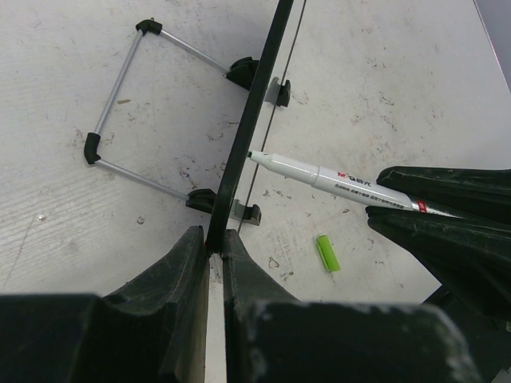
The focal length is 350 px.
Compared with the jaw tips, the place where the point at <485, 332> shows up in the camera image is lower.
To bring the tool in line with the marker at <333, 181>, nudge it right.
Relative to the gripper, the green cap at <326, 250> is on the right.
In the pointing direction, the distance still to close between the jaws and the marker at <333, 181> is 1.6 cm.
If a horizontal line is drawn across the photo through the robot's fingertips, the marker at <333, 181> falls above it.
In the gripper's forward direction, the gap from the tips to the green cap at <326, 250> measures 11.4 cm.
